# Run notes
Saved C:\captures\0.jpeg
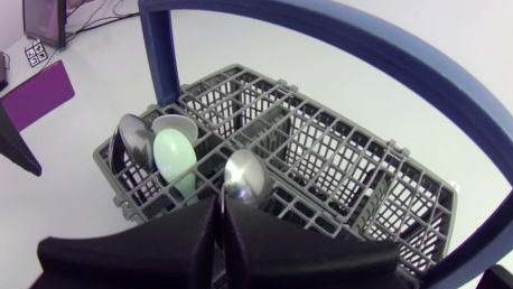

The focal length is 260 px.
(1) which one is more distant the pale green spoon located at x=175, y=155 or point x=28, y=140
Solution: Point x=28, y=140
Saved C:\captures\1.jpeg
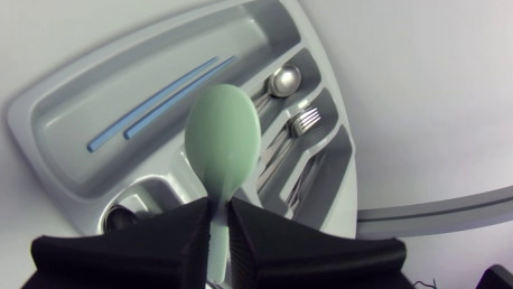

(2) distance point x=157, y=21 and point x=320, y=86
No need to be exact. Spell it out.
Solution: Twenty-three centimetres
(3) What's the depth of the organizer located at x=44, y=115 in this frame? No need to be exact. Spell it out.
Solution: Thirteen centimetres
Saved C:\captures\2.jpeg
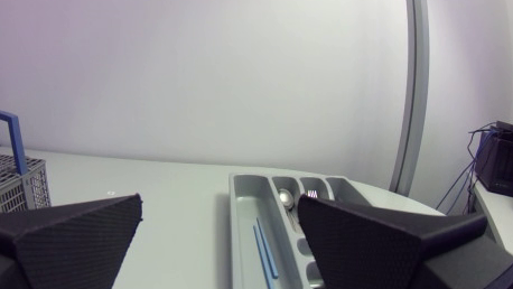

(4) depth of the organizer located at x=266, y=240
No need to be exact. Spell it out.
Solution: Forty-one centimetres
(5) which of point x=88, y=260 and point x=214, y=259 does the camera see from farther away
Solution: Point x=214, y=259
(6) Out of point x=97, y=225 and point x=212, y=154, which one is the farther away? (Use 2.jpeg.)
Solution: Point x=212, y=154
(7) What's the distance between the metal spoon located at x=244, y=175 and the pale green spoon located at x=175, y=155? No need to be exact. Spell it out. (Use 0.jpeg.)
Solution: Five centimetres
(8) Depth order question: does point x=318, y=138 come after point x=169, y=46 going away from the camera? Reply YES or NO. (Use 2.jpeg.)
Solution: YES
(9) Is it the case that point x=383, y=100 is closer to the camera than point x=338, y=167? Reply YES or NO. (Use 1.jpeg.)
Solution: NO
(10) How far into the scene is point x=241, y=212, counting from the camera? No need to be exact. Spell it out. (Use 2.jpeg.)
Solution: Fifty-one centimetres
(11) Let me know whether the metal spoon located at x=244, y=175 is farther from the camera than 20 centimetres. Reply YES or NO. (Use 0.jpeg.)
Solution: NO
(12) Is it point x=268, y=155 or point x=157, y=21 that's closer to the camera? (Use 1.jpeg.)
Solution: Point x=157, y=21
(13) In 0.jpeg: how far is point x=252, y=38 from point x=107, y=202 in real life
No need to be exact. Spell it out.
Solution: Forty-four centimetres
